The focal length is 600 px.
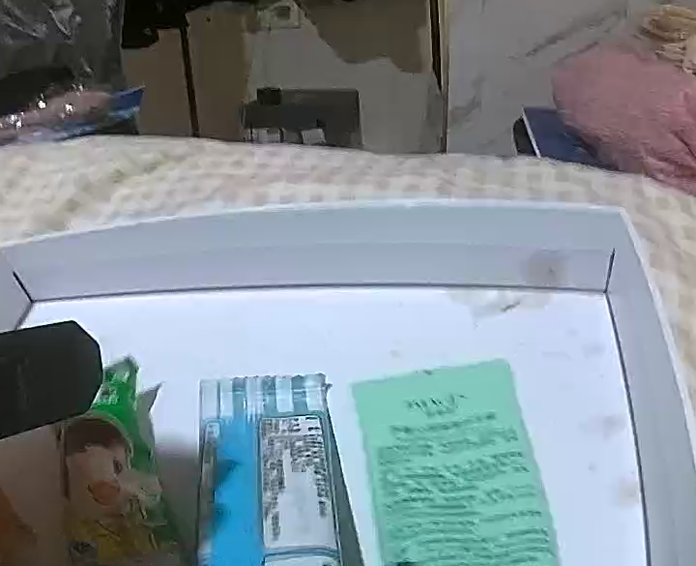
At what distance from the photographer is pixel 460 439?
0.530ft

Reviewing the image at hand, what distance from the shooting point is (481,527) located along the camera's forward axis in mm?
133

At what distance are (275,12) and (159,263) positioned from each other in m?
1.716

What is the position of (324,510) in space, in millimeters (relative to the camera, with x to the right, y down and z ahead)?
(-5, 49, 123)

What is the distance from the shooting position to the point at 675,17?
23.18 inches

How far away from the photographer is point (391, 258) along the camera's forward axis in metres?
0.225

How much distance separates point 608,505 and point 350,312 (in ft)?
0.382

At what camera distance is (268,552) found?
0.370ft

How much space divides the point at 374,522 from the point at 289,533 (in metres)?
0.031

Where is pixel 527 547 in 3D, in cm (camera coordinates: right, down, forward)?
(4.4, 5.9, 12.5)

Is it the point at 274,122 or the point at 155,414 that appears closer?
the point at 155,414

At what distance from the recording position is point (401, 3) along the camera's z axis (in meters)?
1.596

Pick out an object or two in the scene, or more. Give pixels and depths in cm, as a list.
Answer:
- white tray (674, 437): 13.4 cm
- green snack bag (116, 487): 15.7 cm
- blue striped wrapper (275, 563): 11.1 cm
- green packet (459, 494): 14.5 cm

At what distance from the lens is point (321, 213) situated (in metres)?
0.219

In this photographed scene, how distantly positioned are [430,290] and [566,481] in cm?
9.3

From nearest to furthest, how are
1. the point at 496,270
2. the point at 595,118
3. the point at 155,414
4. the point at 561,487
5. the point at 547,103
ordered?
the point at 561,487 < the point at 155,414 < the point at 496,270 < the point at 595,118 < the point at 547,103

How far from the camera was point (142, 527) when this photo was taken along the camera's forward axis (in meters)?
0.148

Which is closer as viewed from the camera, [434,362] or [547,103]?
[434,362]
